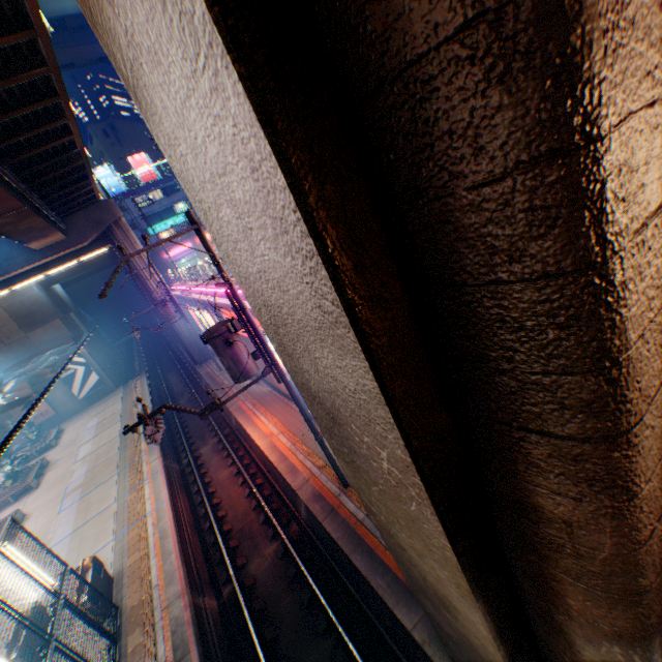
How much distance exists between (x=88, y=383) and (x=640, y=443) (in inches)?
1664

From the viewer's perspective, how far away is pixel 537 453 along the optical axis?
163cm

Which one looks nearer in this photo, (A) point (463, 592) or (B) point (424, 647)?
(A) point (463, 592)

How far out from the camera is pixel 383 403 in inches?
68.9

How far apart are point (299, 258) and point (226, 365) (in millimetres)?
7825

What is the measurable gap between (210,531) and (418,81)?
17079mm

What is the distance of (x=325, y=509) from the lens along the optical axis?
1121 cm

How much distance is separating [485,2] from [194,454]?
74.8 feet

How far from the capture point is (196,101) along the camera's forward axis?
1.53 meters

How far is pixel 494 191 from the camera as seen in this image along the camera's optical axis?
3.65 ft

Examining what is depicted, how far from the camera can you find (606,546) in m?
1.71

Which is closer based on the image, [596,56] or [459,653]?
[596,56]

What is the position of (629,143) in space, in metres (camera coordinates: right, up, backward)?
(0.96, 0.60, -1.06)

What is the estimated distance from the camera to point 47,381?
108 ft

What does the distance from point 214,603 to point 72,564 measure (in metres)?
7.72

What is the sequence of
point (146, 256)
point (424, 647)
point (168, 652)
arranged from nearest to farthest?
point (424, 647) → point (168, 652) → point (146, 256)

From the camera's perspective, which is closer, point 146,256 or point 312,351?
point 312,351

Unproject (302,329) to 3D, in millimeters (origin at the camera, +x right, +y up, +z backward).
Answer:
(-180, 10, -2100)

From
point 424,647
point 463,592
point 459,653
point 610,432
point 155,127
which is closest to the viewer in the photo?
point 610,432

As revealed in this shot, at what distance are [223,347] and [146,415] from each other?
239cm

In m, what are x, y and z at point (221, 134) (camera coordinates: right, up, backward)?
(-0.50, 0.89, -1.51)

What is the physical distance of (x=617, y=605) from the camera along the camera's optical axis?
191 cm

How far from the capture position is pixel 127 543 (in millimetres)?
13859
